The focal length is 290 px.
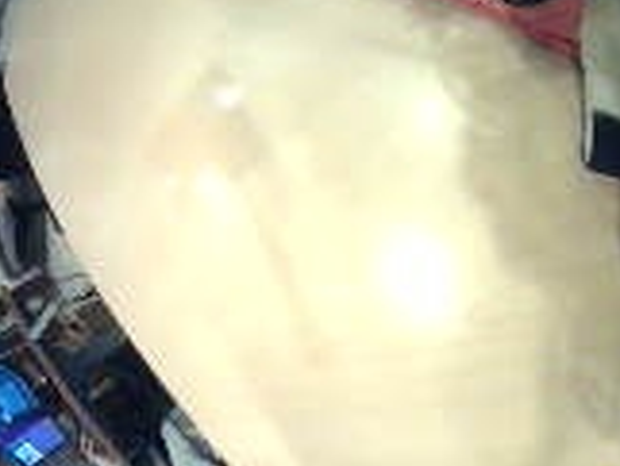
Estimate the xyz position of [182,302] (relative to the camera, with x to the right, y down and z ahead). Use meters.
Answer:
(-0.080, 0.039, 0.169)

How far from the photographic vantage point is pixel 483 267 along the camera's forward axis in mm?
82

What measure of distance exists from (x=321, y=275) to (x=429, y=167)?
0.054 metres

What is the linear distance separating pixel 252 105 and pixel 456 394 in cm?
13.3

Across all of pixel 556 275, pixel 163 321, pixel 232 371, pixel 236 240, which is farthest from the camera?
pixel 163 321

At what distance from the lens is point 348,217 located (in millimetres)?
102

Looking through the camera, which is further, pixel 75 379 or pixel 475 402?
pixel 75 379

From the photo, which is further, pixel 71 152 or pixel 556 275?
pixel 71 152

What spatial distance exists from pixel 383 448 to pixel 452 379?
0.062m

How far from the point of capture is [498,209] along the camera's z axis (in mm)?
77

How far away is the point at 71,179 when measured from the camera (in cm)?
21.3

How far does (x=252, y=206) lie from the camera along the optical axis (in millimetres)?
122

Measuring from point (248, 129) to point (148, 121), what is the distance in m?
0.067

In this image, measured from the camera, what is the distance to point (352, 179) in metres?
0.099

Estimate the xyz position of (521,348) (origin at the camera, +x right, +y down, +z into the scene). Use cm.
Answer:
(7.0, 3.1, 7.7)

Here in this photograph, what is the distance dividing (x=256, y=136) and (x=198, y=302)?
0.100 metres

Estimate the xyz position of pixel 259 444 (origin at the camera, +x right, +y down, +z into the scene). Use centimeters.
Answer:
(-4.0, 15.9, 17.7)

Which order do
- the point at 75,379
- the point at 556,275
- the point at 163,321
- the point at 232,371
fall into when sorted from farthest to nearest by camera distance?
the point at 75,379 → the point at 163,321 → the point at 232,371 → the point at 556,275

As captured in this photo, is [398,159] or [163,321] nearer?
[398,159]

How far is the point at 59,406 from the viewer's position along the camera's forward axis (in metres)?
1.091

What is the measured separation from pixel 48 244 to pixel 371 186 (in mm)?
3897

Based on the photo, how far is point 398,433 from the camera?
108 mm

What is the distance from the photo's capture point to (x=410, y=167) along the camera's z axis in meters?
0.089
